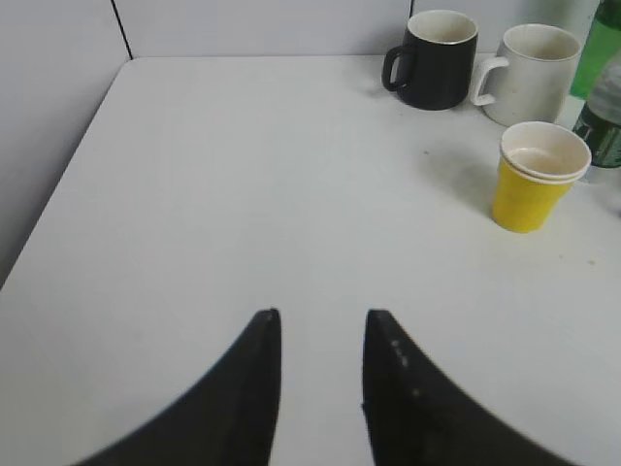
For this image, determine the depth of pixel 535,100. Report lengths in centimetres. 53.0 centimetres
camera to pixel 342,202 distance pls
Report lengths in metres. 0.480 metres
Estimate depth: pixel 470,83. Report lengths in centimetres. 58.9 centimetres
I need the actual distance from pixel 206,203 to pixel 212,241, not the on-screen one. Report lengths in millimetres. 52 millimetres
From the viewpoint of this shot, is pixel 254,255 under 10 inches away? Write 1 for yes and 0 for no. 0
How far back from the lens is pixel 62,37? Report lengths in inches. 21.7 inches
